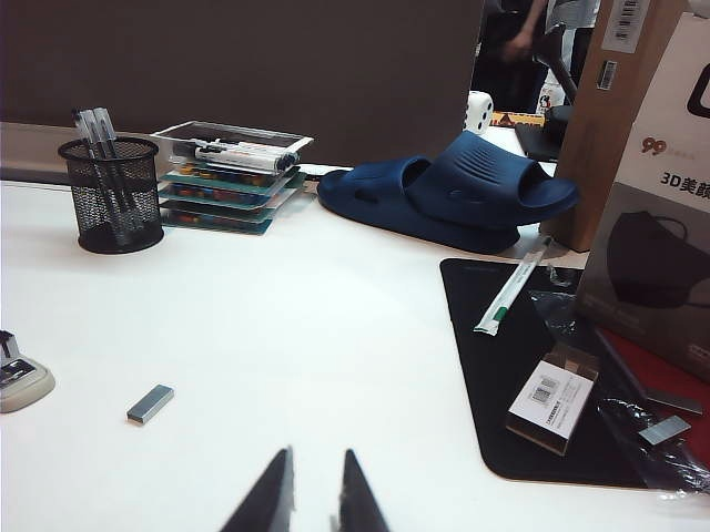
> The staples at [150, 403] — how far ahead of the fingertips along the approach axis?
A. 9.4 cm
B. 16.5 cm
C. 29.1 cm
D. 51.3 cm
B
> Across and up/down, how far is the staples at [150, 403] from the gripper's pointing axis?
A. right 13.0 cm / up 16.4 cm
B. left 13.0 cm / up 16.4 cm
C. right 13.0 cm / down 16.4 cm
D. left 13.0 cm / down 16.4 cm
D
